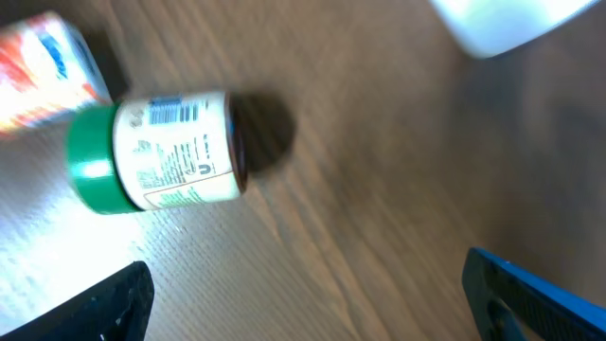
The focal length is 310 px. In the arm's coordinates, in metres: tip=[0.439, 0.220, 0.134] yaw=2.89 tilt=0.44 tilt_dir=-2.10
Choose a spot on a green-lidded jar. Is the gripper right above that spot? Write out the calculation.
Green-lidded jar: pixel (156, 148)
Going straight down, the gripper lands at: (277, 213)
Gap right in the picture ≈ -0.066 m
Gap up in the picture ≈ 0.044 m
Picture right, in the arm's axes = (cos(yaw), sin(yaw)) = (cos(2.89), sin(2.89)) = (-0.969, 0.249)
Picture up, in the arm's axes = (-sin(yaw), cos(yaw)) = (-0.249, -0.969)
Move = gap right × picture right + gap up × picture up = -0.066 × (-0.969, 0.249) + 0.044 × (-0.249, -0.969) = (0.053, -0.059) m
New position = tip + move = (0.439, 0.220) + (0.053, -0.059) = (0.492, 0.161) m
Length of the move = √(0.053² + (-0.059)²) = 0.079 m
Lined up (within 0.02 m)? 0.079 ≥ 0.02, so no
